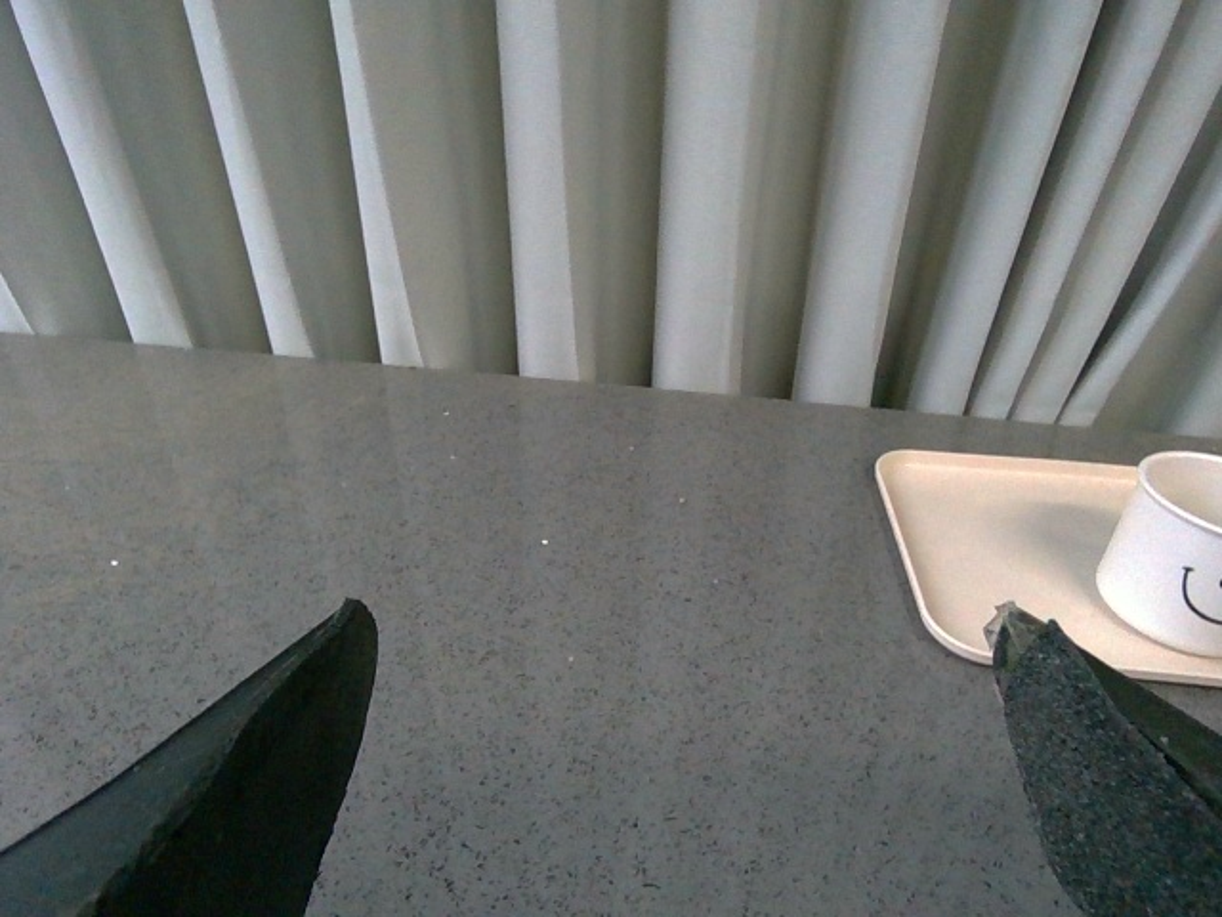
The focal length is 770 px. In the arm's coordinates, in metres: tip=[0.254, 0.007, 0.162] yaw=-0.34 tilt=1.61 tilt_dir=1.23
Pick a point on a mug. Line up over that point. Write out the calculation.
Mug: at (1169, 547)
Going straight down, the gripper lands: below the image
Error right in the image ≈ 0.291 m
Error up in the image ≈ 0.250 m
Image right, in the arm's axes = (cos(yaw), sin(yaw)) = (cos(-0.34), sin(-0.34)) = (0.943, -0.333)
Image up, in the arm's axes = (-sin(yaw), cos(yaw)) = (0.333, 0.943)
Move = error right * image right + error up * image up = 0.291 * (0.943, -0.333) + 0.250 * (0.333, 0.943) = (0.358, 0.139) m
Goal = tip + move = (0.254, 0.007) + (0.358, 0.139) = (0.612, 0.146) m
Length of the move = sqrt(0.358^2 + 0.139^2) = 0.384 m
Lined up before the move (within 0.02 m)? 0.384 >= 0.02, so no
